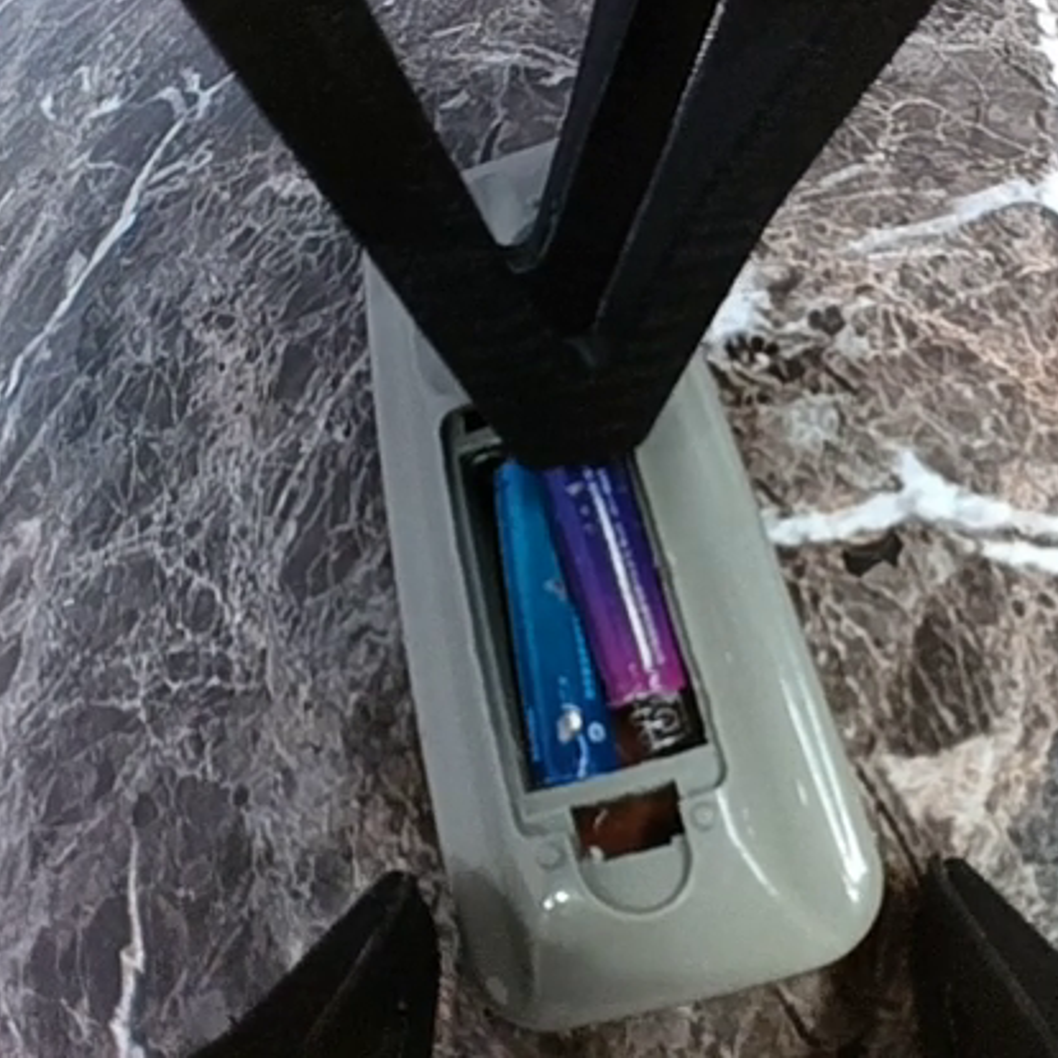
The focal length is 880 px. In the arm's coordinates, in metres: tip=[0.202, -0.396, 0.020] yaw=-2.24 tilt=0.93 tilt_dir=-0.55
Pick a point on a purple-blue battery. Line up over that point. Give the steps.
Purple-blue battery: pixel (629, 601)
Where the gripper would land: (676, 912)
Error right in the image ≈ -0.003 m
Error up in the image ≈ 0.035 m
Image right, in the arm's axes = (cos(yaw), sin(yaw)) = (cos(-2.24), sin(-2.24)) = (-0.620, -0.784)
Image up, in the arm's axes = (-sin(yaw), cos(yaw)) = (0.784, -0.620)
Move = error right · image right + error up · image up = -0.003 · (-0.620, -0.784) + 0.035 · (0.784, -0.620) = (0.029, -0.019) m
New position = tip + move = (0.202, -0.396) + (0.029, -0.019) = (0.231, -0.415) m
Length of the move = √(0.029² + (-0.019)²) = 0.035 m
Lined up already (within 0.02 m)? 0.035 ≥ 0.02, so no
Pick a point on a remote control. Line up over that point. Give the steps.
Remote control: pixel (704, 857)
Where the gripper would land: (676, 912)
Error right in the image ≈ 0.004 m
Error up in the image ≈ 0.006 m
Image right, in the arm's axes = (cos(yaw), sin(yaw)) = (cos(-2.24), sin(-2.24)) = (-0.620, -0.784)
Image up, in the arm's axes = (-sin(yaw), cos(yaw)) = (0.784, -0.620)
Move = error right · image right + error up · image up = 0.004 · (-0.620, -0.784) + 0.006 · (0.784, -0.620) = (0.002, -0.007) m
New position = tip + move = (0.202, -0.396) + (0.002, -0.007) = (0.204, -0.403) m
Length of the move = √(0.002² + (-0.007)²) = 0.007 m
Lined up already (within 0.02 m)? 0.007 < 0.02, so yes
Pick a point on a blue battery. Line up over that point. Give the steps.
Blue battery: pixel (530, 627)
Where the gripper would land: (676, 912)
Error right in the image ≈ -0.016 m
Error up in the image ≈ 0.033 m
Image right, in the arm's axes = (cos(yaw), sin(yaw)) = (cos(-2.24), sin(-2.24)) = (-0.620, -0.784)
Image up, in the arm's axes = (-sin(yaw), cos(yaw)) = (0.784, -0.620)
Move = error right · image right + error up · image up = -0.016 · (-0.620, -0.784) + 0.033 · (0.784, -0.620) = (0.036, -0.008) m
New position = tip + move = (0.202, -0.396) + (0.036, -0.008) = (0.238, -0.404) m
Length of the move = √(0.036² + (-0.008)²) = 0.037 m
Lined up already (within 0.02 m)? 0.037 ≥ 0.02, so no
